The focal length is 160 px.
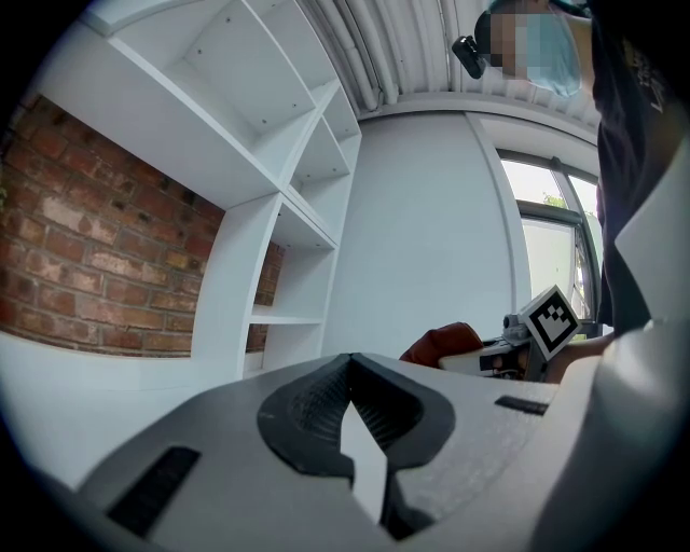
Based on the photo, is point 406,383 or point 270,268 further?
point 270,268

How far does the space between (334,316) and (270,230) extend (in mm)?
646

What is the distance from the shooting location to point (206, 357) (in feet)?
0.900

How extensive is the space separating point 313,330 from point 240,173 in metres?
0.459

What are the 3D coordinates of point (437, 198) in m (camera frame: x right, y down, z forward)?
(0.512, -0.430, 0.804)

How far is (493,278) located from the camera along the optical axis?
609mm

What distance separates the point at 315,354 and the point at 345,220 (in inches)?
30.91

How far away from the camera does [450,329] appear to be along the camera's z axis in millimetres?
213

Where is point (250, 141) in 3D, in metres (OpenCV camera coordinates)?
(-0.329, -0.457, 0.418)

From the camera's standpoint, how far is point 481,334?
574 millimetres

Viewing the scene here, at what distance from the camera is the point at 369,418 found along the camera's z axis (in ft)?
0.271

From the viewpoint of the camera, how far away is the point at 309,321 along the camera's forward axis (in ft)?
1.487

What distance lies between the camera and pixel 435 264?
730 mm

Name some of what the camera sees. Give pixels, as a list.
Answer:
- window (561, 248)

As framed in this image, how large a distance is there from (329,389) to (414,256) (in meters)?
0.797

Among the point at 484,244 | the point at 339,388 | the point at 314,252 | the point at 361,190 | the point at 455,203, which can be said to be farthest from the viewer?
the point at 361,190

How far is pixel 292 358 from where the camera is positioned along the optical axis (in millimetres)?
501

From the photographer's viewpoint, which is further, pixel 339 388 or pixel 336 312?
pixel 336 312
